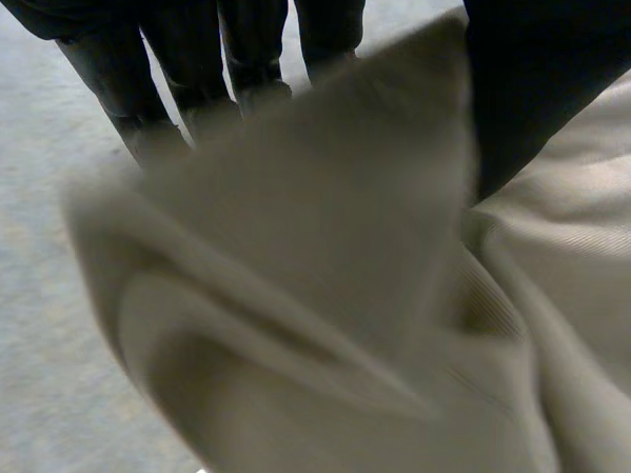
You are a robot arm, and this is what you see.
- What's the distance to the spot at (28, 89) from the camera position?
- 54.8 cm
- How far away does the spot at (20, 273) sit from the point where this was shot?
- 53.9 cm
- If I'm looking through this camera, how far away is the spot at (42, 204)?
- 55.1 cm
- Let me know the depth of the spot at (76, 391).
- 56.8 cm
- In this picture, how far from the camera is the spot at (26, 234)?
- 54.2 cm
- Can you tell how far the spot at (17, 89) is from the camera?
- 54.2 cm
- dist the spot at (76, 391) to the spot at (20, 273)?
- 18.0 cm
- How far do you reckon the spot at (28, 89) is from the spot at (24, 145)?
- 7.7 cm
